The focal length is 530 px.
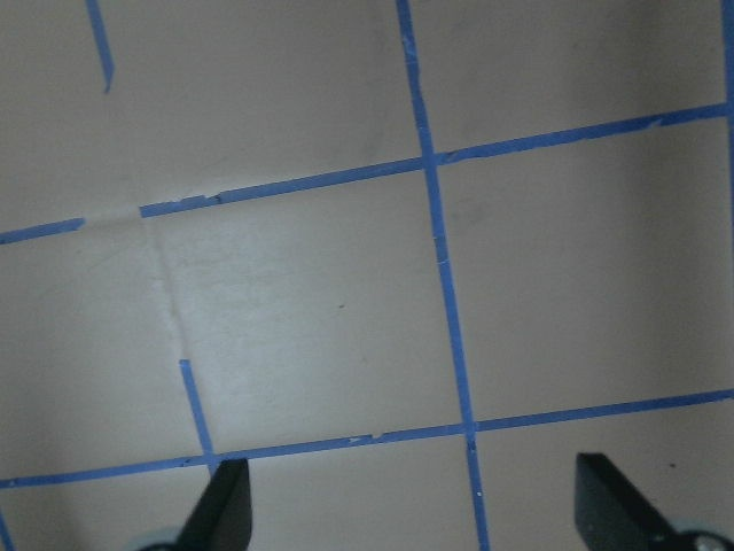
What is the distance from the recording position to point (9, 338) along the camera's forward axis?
495 mm

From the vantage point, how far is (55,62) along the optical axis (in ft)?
1.432

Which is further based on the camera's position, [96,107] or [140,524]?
[140,524]

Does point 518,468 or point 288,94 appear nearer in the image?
point 288,94

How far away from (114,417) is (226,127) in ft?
0.961

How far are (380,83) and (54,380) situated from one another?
0.404 metres

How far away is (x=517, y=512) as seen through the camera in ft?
1.640

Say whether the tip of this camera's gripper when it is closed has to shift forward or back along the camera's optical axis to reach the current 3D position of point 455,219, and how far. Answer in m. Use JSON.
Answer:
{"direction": "forward", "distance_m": 0.283}

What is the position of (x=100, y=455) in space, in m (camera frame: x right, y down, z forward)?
(-0.261, 0.174, 0.516)

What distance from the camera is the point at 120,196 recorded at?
1.503ft

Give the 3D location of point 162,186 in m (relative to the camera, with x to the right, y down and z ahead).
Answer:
(-0.176, -0.076, 0.454)

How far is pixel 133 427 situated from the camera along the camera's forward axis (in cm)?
50.7

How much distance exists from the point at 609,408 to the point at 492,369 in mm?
109

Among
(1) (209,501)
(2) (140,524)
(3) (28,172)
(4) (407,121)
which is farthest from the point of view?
(2) (140,524)

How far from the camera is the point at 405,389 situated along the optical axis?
0.480m

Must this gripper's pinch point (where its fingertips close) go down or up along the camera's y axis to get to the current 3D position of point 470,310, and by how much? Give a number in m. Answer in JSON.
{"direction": "up", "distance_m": 0.028}

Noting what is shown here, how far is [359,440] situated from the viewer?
19.45 inches

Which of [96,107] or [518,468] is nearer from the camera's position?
[96,107]

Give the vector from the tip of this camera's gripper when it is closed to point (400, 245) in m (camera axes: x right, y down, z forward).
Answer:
(0.015, -0.083, 0.291)

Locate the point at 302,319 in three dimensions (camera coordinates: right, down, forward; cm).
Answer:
(-5.9, 3.9, 47.2)

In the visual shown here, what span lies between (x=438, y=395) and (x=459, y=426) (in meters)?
0.035

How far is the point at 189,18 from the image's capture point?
1.384ft

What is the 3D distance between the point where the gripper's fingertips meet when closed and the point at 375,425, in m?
0.339

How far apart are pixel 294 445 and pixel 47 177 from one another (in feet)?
1.059

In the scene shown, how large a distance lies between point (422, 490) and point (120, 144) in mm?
409

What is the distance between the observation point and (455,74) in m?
0.418

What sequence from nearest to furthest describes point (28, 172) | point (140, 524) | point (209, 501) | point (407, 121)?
point (209, 501) → point (407, 121) → point (28, 172) → point (140, 524)
